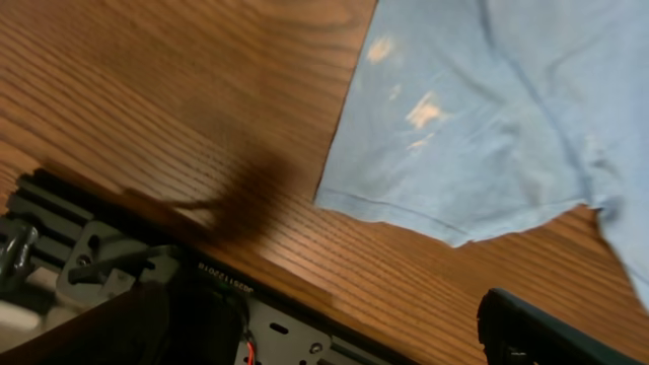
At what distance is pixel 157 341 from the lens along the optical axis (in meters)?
0.092

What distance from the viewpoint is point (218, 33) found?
0.211 meters

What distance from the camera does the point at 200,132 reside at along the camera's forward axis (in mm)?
230

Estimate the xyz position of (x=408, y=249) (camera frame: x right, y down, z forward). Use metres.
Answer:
(0.068, 0.055, 0.272)

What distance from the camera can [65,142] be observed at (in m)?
0.226

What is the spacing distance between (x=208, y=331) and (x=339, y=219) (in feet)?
0.390

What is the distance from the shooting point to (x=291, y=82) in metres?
0.223

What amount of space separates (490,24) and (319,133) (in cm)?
13.5

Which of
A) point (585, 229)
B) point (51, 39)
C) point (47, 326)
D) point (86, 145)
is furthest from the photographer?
point (585, 229)

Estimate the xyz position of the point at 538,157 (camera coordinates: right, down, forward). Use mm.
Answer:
(163, -20, 250)

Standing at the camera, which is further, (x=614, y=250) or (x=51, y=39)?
(x=614, y=250)

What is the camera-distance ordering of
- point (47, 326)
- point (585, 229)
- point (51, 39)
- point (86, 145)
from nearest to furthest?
point (51, 39) → point (86, 145) → point (47, 326) → point (585, 229)

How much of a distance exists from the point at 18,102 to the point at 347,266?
0.851 ft

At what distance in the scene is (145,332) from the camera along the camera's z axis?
85mm

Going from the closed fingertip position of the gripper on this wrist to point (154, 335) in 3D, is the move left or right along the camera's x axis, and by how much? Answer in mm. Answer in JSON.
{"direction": "left", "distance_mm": 46}

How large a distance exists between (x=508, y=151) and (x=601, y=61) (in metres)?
0.086

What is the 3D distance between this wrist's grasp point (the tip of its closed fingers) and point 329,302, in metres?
0.202

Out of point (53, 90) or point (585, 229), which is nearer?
point (53, 90)

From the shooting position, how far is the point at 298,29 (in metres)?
0.212

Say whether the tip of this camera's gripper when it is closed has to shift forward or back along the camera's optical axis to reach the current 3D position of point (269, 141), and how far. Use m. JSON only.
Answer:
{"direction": "forward", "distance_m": 0.140}

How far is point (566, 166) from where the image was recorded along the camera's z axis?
254 mm

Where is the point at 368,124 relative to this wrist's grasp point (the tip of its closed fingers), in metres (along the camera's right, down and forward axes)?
(0.031, -0.076, 0.140)

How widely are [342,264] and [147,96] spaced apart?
0.190 meters

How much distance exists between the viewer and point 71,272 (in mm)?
230

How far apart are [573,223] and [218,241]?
29.3 centimetres

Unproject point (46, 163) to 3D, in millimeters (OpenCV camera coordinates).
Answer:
(-198, -14, 230)

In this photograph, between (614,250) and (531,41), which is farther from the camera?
(614,250)
